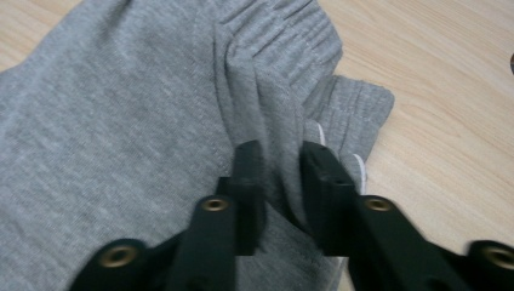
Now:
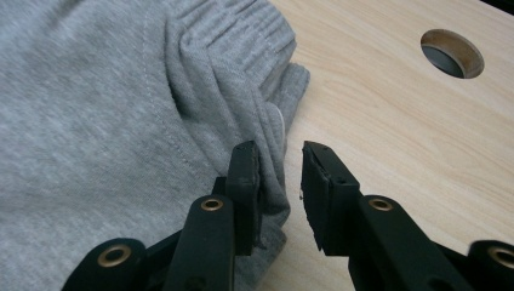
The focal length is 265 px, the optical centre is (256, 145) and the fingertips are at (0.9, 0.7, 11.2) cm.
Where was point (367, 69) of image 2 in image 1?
[448, 93]
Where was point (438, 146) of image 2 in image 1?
out of view
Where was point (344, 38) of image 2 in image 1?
[423, 55]
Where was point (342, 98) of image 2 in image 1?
[420, 125]
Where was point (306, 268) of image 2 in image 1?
out of view
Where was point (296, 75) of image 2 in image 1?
[382, 101]
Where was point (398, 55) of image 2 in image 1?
[483, 77]
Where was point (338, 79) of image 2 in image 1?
[416, 103]
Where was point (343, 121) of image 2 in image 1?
[422, 152]
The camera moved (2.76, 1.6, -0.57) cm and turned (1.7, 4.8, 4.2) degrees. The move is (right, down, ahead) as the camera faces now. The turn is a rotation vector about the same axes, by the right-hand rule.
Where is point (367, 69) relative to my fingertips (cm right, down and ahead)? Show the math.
Match in image 1: (448, 93)
Lens distortion: small
With the camera's turn undone = (448, 93) rotated by (-1.7, -4.8, -4.2) degrees = (411, 91)
Disparity in x = 411 - 367 = 44 px
Pixels from centre = 411 - 256 = 155 px
Depth = (focal length · move right - pixels from centre · move ahead) / disparity = (265 · 2.76 - 155 · (-0.57)) / 44 = (731.4 - (-88.35)) / 44 = 819.75 / 44 = 18.6 cm
Right of the camera = (x - centre x) · depth / focal length = (367 - 256) · 18.6 / 265 = 7.8 cm
Down from the camera = (y - centre y) · depth / focal length = (69 - 145) · 18.6 / 265 = -5.3 cm
Offset = (right, down, depth) - fingertips = (7.8, -5.3, 18.6) - (0.9, 0.7, 11.2) = (6.9, -6.0, 7.4) cm
Between the fingers? no
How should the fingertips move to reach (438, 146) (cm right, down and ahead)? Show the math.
Match in image 1: out of view, so can't triangulate
Depth by eye ≈ 16.1 cm
Right of the camera = (x - centre x) · depth / focal length = (438 - 256) · 16.1 / 265 = 11.1 cm
Down from the camera = (y - centre y) · depth / focal length = (146 - 145) · 16.1 / 265 = 0.1 cm
Offset = (right, down, depth) - fingertips = (11.1, 0.1, 16.1) - (0.9, 0.7, 11.2) = (10.2, -0.6, 4.9) cm
Between the fingers? no
